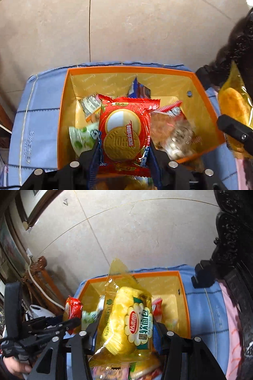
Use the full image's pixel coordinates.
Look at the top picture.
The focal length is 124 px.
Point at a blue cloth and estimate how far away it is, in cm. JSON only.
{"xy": [38, 118], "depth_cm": 29.1}
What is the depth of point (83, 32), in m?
0.284
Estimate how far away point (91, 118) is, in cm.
29.6
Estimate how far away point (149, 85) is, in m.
0.334
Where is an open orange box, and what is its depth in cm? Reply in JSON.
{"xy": [131, 69], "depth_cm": 27.5}
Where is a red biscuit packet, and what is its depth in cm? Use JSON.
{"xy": [125, 128], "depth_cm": 10.4}
